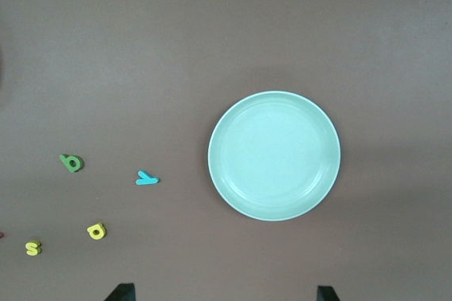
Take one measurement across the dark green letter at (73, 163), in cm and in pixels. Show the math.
True size ≈ 3.2 cm
Opposite edges: (63, 163), (83, 163)
Size in the image = 83 - 63 = 20 px
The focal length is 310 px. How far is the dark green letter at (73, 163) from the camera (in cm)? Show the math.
Depth = focal length × true size / size in the image = 310 × 3.2 / 20 = 49.6 cm
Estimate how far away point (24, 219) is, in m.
0.518
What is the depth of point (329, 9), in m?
0.433
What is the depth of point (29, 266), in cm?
54.1
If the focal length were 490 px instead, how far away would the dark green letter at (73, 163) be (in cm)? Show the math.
Depth = focal length × true size / size in the image = 490 × 3.2 / 20 = 78.4 cm
